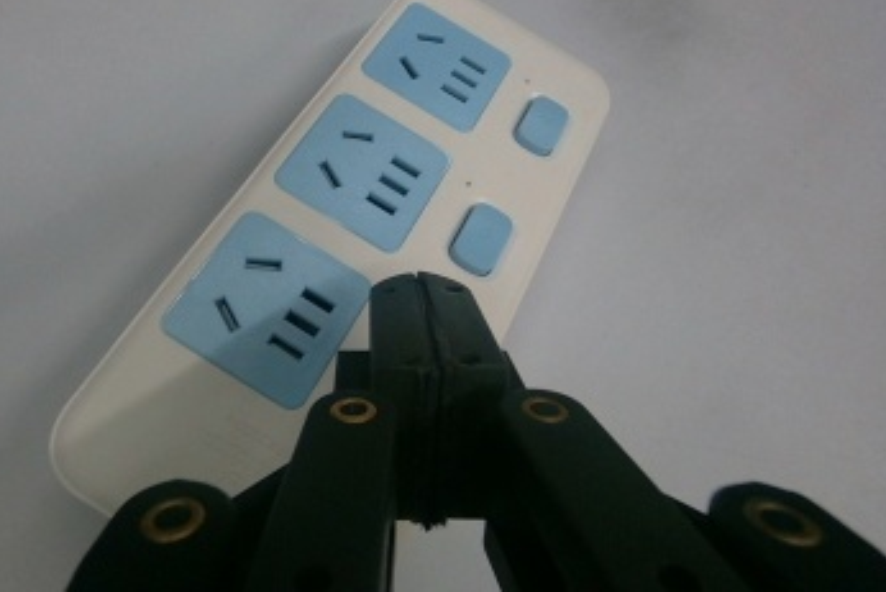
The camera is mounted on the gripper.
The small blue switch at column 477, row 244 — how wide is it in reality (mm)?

12 millimeters

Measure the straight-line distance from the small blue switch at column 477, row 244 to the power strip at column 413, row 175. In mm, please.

24 millimeters

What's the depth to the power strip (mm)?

139 millimeters

